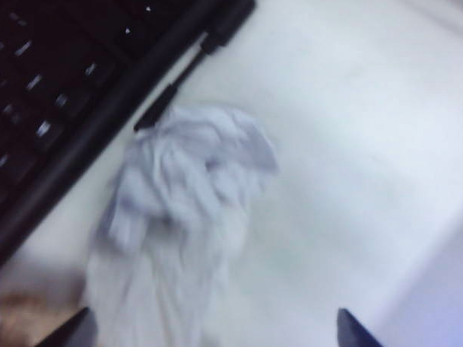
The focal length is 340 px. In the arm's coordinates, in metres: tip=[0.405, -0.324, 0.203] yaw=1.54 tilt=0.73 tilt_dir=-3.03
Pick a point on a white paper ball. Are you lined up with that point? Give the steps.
White paper ball: pixel (183, 218)
Going straight down, the gripper lands at: (251, 281)
Gap right in the picture ≈ -0.040 m
Gap up in the picture ≈ 0.034 m
Picture right, in the arm's axes = (cos(yaw), sin(yaw)) = (cos(1.54), sin(1.54)) = (0.031, 1.000)
Picture up, in the arm's axes = (-sin(yaw), cos(yaw)) = (-1.000, 0.031)
Move = gap right * picture right + gap up * picture up = -0.040 * (0.031, 1.000) + 0.034 * (-1.000, 0.031) = (-0.035, -0.039) m
Goal = tip + move = (0.405, -0.324) + (-0.035, -0.039) = (0.370, -0.363) m
Length of the move = sqrt((-0.035)^2 + (-0.039)^2) = 0.052 m
Lined up (within 0.02 m)? 0.052 >= 0.02, so no
